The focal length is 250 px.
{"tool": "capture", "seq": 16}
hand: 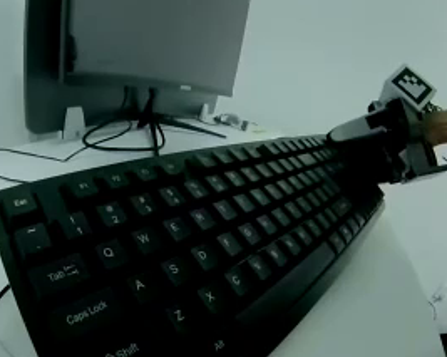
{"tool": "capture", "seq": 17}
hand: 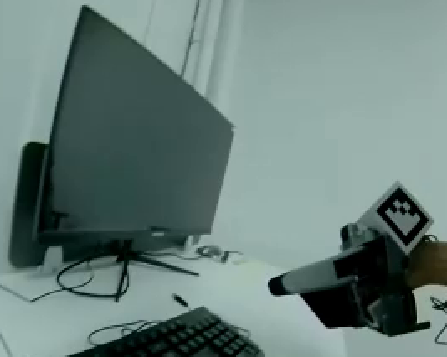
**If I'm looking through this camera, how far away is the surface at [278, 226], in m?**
1.176

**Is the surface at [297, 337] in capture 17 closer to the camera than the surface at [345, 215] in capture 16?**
no

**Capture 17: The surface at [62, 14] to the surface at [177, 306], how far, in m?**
0.721

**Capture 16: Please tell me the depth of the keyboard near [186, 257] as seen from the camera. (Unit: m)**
0.117

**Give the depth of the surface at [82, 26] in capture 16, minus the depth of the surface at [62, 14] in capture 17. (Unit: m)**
-0.217

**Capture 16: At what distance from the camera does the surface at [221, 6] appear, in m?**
0.606

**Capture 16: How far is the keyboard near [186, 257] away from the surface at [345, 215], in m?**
0.173

